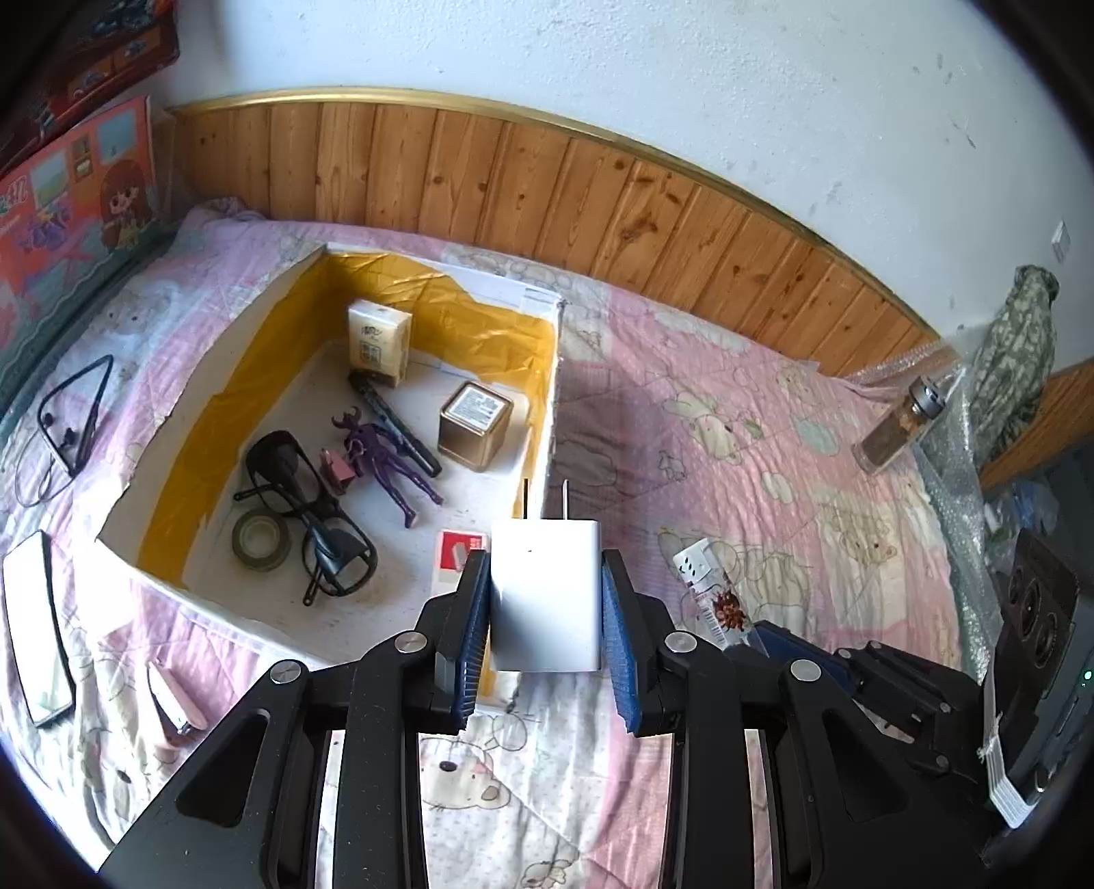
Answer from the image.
[request] In the camera view, does sliding the tissue pack at (379, 342) away from the lighter at (710, 589) mean moving it left or right?
A: left B: right
[reply] A
[request] If the photo were read like a map with north at the top, which of the white plug charger at (545, 589) or the tissue pack at (379, 342) would be further north?
A: the tissue pack B: the white plug charger
[reply] A
[request] If the bottle at (902, 425) were moved to the other side of the lighter at (710, 589), which way would it travel in the picture, left or right?
A: left B: right
[reply] A
[request] In the camera's image, would moving the white plug charger at (545, 589) straight to the right head it toward the tissue pack at (379, 342)?
A: yes B: no
[reply] B
[request] If the bottle at (902, 425) gets picked up only if it is not closer to the camera than the tape roll at (260, 540), does the bottle at (902, 425) get picked up?
A: no B: yes
[reply] B
[request] So that the arms' paths don't cross, which object should the right-hand arm in the image handle, the tape roll at (260, 540) or the white plug charger at (545, 589)?
A: the tape roll B: the white plug charger
[reply] B
